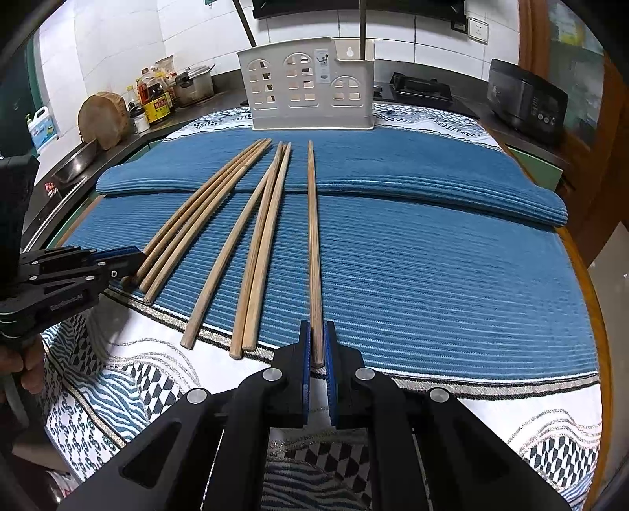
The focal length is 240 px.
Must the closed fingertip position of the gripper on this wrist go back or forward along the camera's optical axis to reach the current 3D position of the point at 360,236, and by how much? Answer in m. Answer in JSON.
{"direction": "forward", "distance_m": 0.046}

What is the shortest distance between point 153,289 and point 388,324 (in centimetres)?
16.5

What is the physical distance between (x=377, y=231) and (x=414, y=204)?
52 mm

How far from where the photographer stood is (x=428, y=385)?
0.104 metres

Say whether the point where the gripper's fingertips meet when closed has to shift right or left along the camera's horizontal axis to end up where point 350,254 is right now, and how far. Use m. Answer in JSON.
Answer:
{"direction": "right", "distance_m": 0.024}

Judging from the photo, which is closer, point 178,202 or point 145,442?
point 145,442

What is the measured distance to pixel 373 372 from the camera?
0.253 ft

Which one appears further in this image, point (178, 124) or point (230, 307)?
point (178, 124)

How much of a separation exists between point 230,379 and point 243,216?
0.126 meters

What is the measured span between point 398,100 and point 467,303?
0.697 metres

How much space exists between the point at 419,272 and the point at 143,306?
20.2 cm

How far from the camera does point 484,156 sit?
247 millimetres

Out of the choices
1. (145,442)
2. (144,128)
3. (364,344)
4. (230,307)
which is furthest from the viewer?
(144,128)

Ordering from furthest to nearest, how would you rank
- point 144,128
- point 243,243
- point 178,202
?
1. point 144,128
2. point 178,202
3. point 243,243

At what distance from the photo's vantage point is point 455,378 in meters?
0.104

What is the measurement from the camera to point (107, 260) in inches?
5.46

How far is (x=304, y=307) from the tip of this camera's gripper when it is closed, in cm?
1.9

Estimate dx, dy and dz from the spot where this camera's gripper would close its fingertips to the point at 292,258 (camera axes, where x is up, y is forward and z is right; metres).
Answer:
(0.043, 0.038, -0.015)

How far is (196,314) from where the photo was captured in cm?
13.8

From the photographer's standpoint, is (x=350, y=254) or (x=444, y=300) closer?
(x=444, y=300)

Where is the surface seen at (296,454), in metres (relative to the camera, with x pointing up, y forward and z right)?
(-0.089, 0.090, -0.008)

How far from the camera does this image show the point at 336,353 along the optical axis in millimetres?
92

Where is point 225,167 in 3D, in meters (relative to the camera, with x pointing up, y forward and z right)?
(0.114, 0.246, -0.100)

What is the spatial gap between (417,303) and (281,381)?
0.320ft

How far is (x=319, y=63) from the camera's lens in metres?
0.231

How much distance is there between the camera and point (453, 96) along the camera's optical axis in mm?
707

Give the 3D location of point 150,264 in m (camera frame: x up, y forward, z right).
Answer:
(0.002, 0.174, -0.139)
